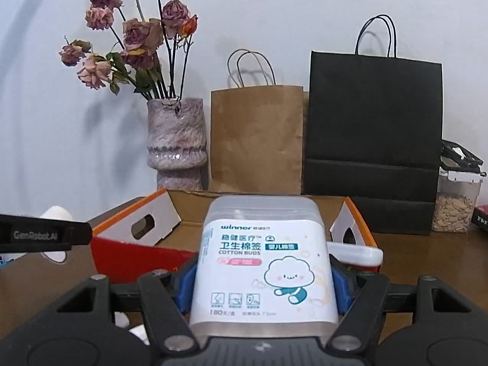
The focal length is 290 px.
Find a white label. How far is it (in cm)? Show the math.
Pixel: (260, 270)
Edges: (196, 272), (330, 271)
Span in pixels = sqrt((330 - 196)^2 + (272 - 271)^2) = 134 px
Physical span ≈ 5.3 cm
Distance from the camera = focal length * physical span / span in pixels = 290 * 5.3 / 134 = 11.5 cm
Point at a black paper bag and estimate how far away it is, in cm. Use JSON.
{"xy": [374, 110], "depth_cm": 46.3}
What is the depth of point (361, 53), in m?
0.54
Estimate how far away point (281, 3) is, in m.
0.54
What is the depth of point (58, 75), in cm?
71.9
